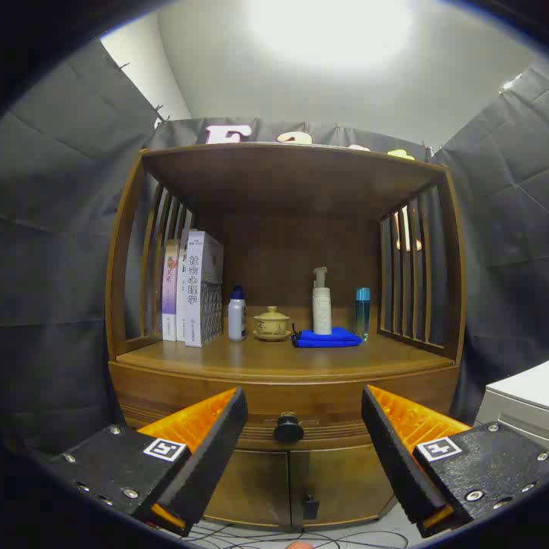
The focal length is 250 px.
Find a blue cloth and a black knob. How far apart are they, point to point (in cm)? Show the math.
Blue cloth: pixel (342, 338), depth ≈ 49.9 cm
Black knob: pixel (287, 433), depth ≈ 24.9 cm
Difference across the image ≈ 12.6 cm
Depth difference = 49.9 - 24.9 = 25.0 cm
Distance = √(difference across the image² + depth difference²) = √(12.6² + 25.0²) = 28.0 cm
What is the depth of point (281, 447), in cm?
27.2
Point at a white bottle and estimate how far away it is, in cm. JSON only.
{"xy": [322, 292], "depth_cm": 58.5}
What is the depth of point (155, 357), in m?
0.332
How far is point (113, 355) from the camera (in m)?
0.279
